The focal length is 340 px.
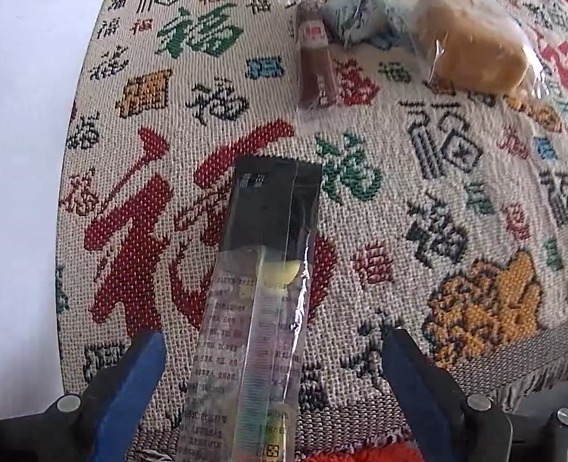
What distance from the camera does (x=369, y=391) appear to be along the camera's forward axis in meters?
0.131

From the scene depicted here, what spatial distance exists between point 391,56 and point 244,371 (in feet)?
0.691

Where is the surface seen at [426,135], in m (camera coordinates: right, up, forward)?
(0.083, 0.055, 0.179)

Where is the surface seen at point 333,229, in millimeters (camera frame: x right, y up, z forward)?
(23, 1, 157)

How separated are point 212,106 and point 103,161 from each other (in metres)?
0.069

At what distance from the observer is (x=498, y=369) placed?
135 mm

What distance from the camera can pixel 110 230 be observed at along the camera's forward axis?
152 millimetres

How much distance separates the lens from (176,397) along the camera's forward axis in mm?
127

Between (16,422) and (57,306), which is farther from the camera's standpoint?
(57,306)

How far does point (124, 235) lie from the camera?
15.1 centimetres

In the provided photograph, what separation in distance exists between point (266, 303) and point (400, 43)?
0.677ft

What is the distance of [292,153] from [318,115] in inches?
1.18

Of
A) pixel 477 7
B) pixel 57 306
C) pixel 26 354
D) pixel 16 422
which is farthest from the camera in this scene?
pixel 477 7

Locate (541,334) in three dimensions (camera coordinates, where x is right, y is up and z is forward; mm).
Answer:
(143, -55, 140)

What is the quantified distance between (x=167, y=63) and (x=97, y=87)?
49 mm

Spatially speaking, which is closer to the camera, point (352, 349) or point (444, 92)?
point (352, 349)

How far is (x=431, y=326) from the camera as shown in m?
0.142

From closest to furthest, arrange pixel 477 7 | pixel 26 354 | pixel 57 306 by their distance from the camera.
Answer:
pixel 26 354
pixel 57 306
pixel 477 7

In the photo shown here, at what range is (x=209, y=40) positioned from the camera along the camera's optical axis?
7.89 inches

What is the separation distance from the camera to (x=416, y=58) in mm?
203

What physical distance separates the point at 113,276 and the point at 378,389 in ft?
0.430

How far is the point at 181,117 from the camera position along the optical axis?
0.175 meters

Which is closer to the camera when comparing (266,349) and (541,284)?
(266,349)
